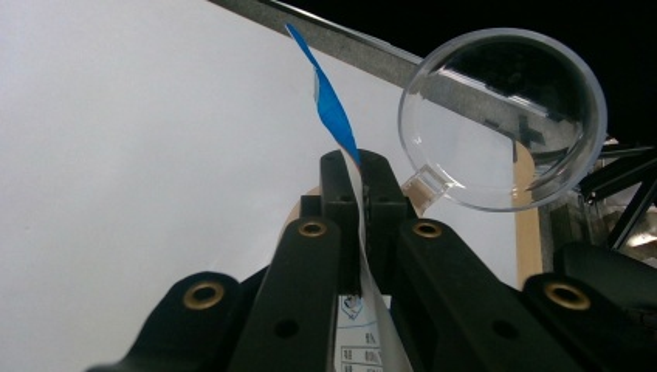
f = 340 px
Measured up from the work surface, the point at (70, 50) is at 0 inches.
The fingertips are 6 inches off the work surface.
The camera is 9 inches above the work surface.
